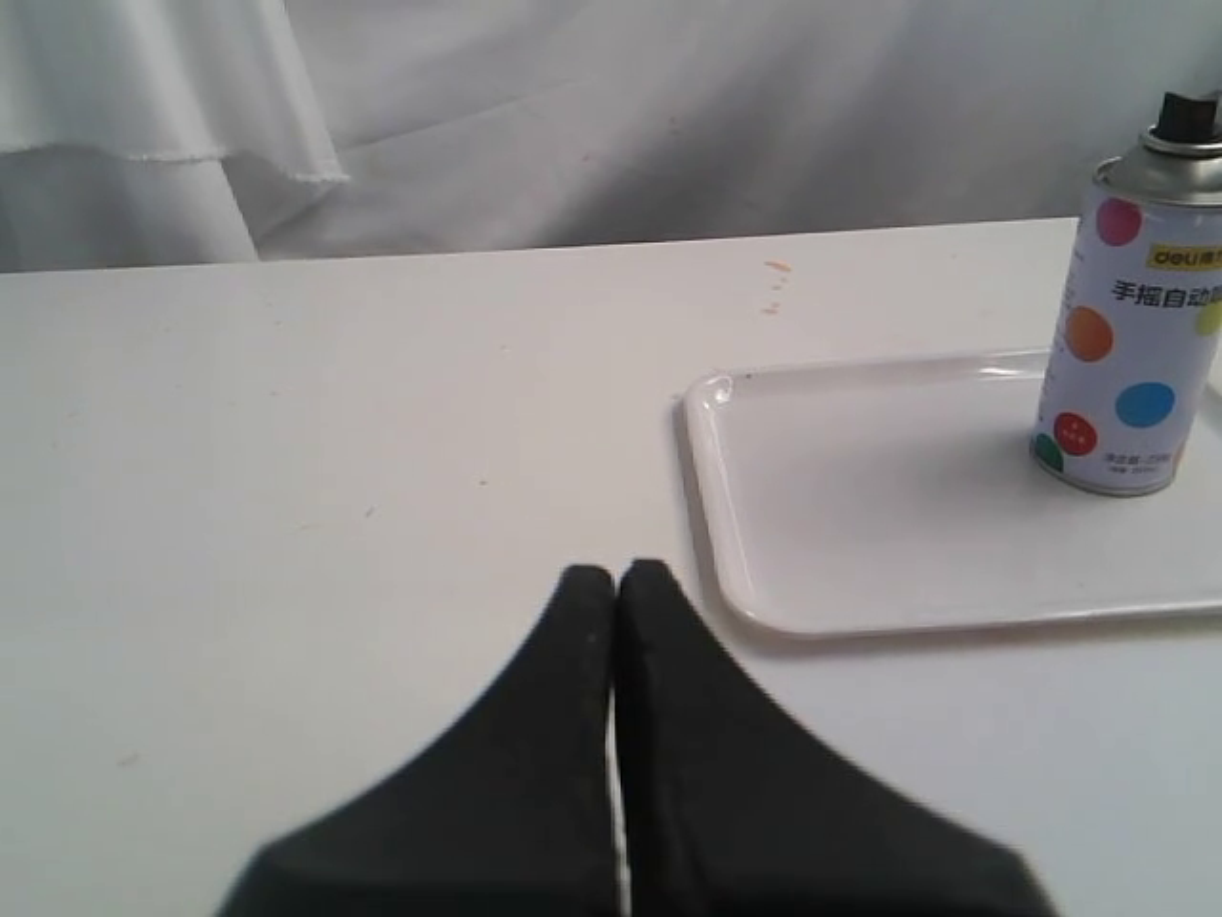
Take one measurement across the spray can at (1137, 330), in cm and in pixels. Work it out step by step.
True size ≈ 16.6 cm
Opposite edges: (1101, 494), (1190, 99)
Size in the image = √((1190 − 1101)² + (494 − 99)²) = 405 px
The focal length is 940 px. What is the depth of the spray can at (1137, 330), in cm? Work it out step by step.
Distance from the camera = focal length × true size / size in the image = 940 × 16.6 / 405 = 38.5 cm
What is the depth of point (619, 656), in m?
0.10
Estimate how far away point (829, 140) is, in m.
0.80
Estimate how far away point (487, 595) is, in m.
0.39
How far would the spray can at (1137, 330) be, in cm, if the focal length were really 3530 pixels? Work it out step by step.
Distance from the camera = focal length × true size / size in the image = 3530 × 16.6 / 405 = 144.7 cm
